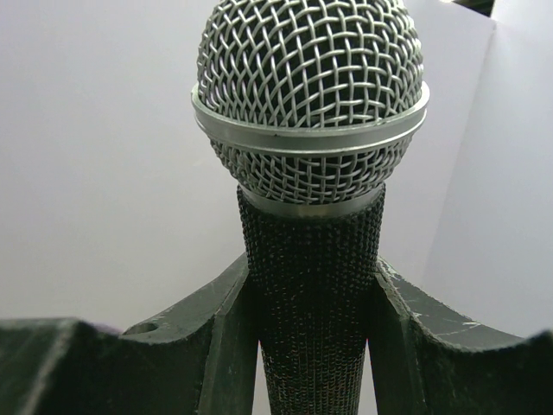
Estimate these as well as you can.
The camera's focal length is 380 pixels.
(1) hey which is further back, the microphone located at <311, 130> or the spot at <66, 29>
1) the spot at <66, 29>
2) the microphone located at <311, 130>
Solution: 1) the spot at <66, 29>
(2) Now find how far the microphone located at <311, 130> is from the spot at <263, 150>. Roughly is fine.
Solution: 10 mm
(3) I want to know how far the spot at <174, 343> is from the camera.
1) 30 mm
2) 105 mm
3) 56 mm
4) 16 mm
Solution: 3) 56 mm
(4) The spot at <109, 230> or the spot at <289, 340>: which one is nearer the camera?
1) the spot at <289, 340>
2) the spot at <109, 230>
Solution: 1) the spot at <289, 340>
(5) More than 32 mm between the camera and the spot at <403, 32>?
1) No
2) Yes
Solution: 2) Yes
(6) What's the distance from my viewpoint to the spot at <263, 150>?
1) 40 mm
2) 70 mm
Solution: 2) 70 mm
